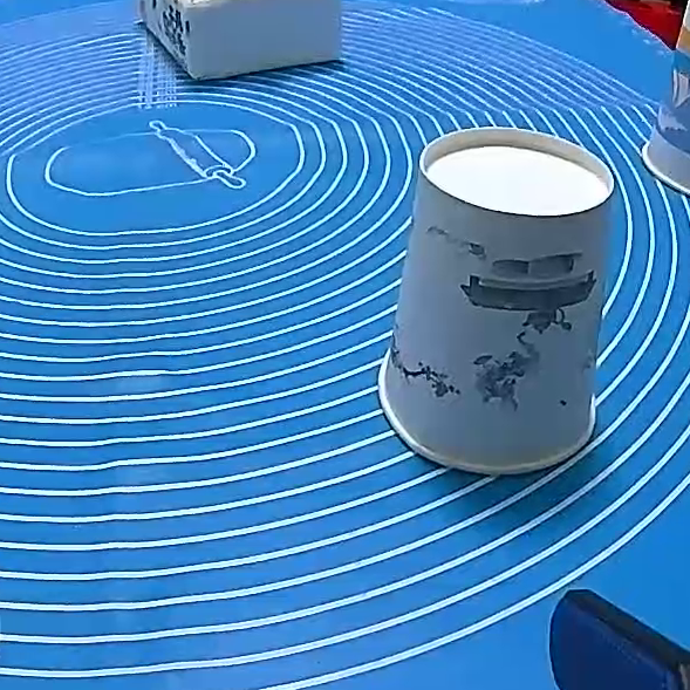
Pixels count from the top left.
**How wide is the white cup at (489, 369), for grasping purposes in cm?**
around 5.3 centimetres

**How long is the white cup at (489, 369) in actual size in cm?**
around 9.6 centimetres

**Work out how far the white cup at (489, 369) is from the tissue box at (221, 26). Report lengths in cm.**
around 29.9 centimetres

